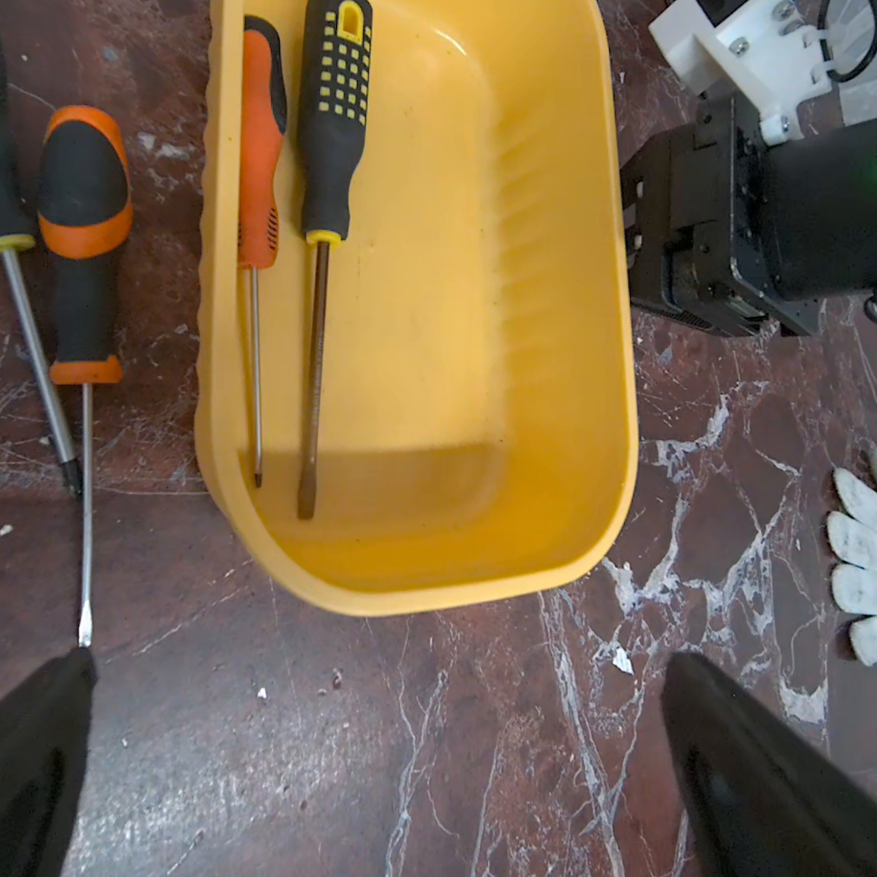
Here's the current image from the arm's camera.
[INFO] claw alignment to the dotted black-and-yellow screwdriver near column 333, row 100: 1.4 cm left; 6.9 cm up
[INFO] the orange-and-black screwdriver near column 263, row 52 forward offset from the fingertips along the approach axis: 16.6 cm
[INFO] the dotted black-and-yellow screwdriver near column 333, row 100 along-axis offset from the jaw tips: 17.1 cm
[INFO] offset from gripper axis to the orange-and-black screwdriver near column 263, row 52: 3.8 cm left; 8.4 cm up
